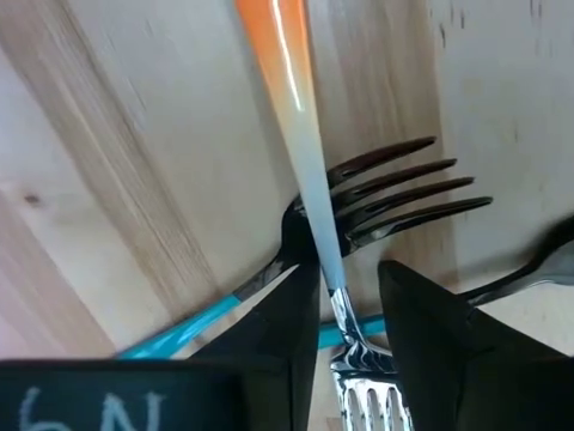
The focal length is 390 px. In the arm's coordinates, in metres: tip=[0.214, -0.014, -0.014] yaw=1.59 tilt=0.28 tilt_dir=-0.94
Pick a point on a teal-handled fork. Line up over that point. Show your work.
Teal-handled fork: pixel (298, 235)
Spot straight below the gripper: (361, 280)
Error right in the picture: about -0.016 m
Error up in the picture: about 0.015 m
Picture right, in the arm's axes = (cos(yaw), sin(yaw)) = (cos(1.59), sin(1.59)) = (-0.019, 1.000)
Picture up, in the arm's axes = (-sin(yaw), cos(yaw)) = (-1.000, -0.019)
Move = error right * picture right + error up * picture up = -0.016 * (-0.019, 1.000) + 0.015 * (-1.000, -0.019) = (-0.015, -0.016) m
New position = tip + move = (0.214, -0.014) + (-0.015, -0.016) = (0.199, -0.030) m
Distance to move = sqrt((-0.015)^2 + (-0.016)^2) = 0.022 m
Lined up before the move (within 0.02 m)? 0.022 >= 0.02, so no
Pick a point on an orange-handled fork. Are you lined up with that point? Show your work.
Orange-handled fork: pixel (289, 72)
Spot straight below the gripper: (361, 280)
Error right in the picture: about -0.016 m
Error up in the picture: about 0.055 m
Picture right, in the arm's axes = (cos(yaw), sin(yaw)) = (cos(1.59), sin(1.59)) = (-0.019, 1.000)
Picture up, in the arm's axes = (-sin(yaw), cos(yaw)) = (-1.000, -0.019)
Move = error right * picture right + error up * picture up = -0.016 * (-0.019, 1.000) + 0.055 * (-1.000, -0.019) = (-0.055, -0.017) m
New position = tip + move = (0.214, -0.014) + (-0.055, -0.017) = (0.159, -0.031) m
Distance to move = sqrt((-0.055)^2 + (-0.017)^2) = 0.058 m
Lined up (within 0.02 m)? 0.058 >= 0.02, so no
